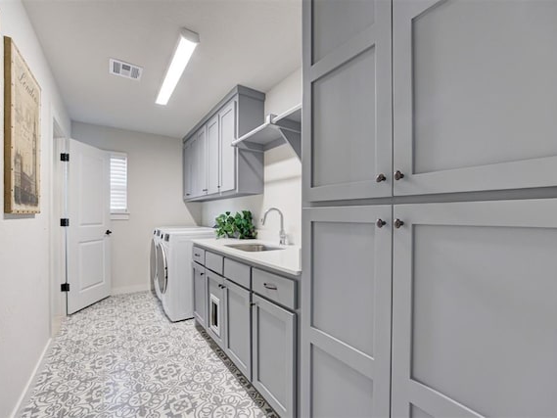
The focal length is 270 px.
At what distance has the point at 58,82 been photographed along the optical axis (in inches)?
99.4

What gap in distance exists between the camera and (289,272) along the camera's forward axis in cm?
131

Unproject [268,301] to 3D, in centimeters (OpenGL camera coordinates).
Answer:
(-6, -51, -148)

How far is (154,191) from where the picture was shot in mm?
4151

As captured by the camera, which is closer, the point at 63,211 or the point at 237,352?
the point at 237,352

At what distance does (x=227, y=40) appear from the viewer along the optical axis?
6.34ft

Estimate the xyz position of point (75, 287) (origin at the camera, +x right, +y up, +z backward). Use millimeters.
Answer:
(-2382, -919, -3060)

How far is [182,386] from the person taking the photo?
1790 mm

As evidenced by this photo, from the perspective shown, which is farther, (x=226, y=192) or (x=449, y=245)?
(x=226, y=192)

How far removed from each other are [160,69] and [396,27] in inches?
83.3

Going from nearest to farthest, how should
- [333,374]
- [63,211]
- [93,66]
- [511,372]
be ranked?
[511,372]
[333,374]
[93,66]
[63,211]

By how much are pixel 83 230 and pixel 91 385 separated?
2022 millimetres

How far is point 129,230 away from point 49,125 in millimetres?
1987

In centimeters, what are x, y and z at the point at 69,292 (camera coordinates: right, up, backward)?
(-240, -95, -298)

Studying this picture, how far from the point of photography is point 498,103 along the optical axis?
665mm

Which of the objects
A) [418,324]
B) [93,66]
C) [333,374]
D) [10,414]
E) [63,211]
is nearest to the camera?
[418,324]

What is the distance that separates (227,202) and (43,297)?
2118 millimetres

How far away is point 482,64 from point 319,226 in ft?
2.40

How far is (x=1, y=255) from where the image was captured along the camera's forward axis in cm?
131

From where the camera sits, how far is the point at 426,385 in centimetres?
79

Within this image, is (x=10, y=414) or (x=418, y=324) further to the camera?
(x=10, y=414)

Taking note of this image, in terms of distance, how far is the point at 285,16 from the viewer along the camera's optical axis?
1.72m

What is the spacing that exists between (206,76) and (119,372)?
2.52 meters
